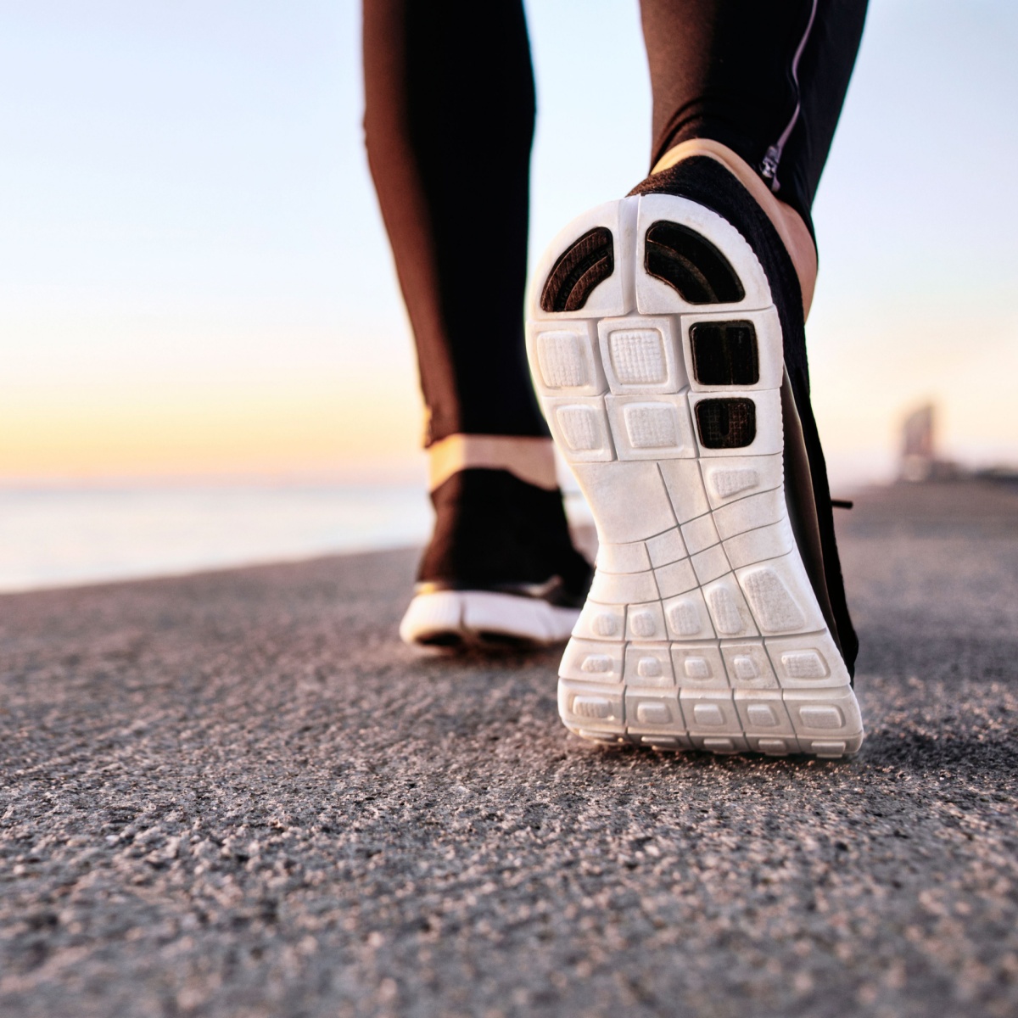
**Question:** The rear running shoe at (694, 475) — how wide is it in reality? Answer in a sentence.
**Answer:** The rear running shoe at (694, 475) has a width of 86 mm.

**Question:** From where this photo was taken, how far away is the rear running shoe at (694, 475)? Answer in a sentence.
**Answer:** Seen from the camera, the rear running shoe at (694, 475) lies at a depth of 480 mm.

